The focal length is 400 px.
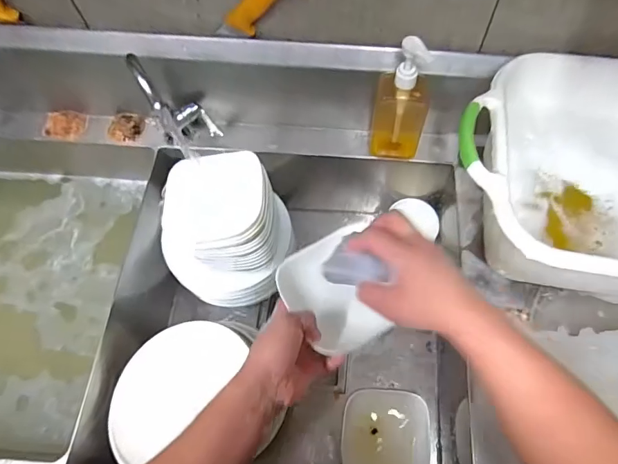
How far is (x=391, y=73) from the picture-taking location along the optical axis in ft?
2.00

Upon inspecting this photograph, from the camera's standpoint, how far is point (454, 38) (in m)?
0.60

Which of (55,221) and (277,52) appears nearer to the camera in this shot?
(277,52)

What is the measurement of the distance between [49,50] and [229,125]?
0.990ft

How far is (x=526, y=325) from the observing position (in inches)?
23.02

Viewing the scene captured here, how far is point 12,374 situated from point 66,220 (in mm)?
302

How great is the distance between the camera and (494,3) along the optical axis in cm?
54.9

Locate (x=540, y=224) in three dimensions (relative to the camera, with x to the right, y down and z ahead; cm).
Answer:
(33.4, -1.0, 54.9)

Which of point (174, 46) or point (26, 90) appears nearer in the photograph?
point (174, 46)

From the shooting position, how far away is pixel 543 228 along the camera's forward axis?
0.55 meters

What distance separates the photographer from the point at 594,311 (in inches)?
23.15

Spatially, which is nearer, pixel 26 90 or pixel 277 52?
pixel 277 52

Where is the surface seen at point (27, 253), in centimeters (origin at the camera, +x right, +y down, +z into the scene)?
(-53.5, 4.6, 83.9)

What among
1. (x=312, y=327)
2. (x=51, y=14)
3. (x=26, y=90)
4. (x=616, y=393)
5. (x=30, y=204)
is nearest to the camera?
(x=312, y=327)

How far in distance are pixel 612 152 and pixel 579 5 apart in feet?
0.71

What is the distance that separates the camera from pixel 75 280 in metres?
0.80

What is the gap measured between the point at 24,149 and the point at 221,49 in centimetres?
54.3

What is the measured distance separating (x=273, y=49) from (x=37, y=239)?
0.60 m

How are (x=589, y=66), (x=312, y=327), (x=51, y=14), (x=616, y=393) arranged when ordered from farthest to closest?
(x=51, y=14)
(x=589, y=66)
(x=616, y=393)
(x=312, y=327)

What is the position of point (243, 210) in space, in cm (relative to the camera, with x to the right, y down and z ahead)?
(-10.9, -3.6, 72.5)

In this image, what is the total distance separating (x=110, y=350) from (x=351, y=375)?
414 mm

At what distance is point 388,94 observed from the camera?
0.63 metres

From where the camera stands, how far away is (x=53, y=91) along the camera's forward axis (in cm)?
80.2
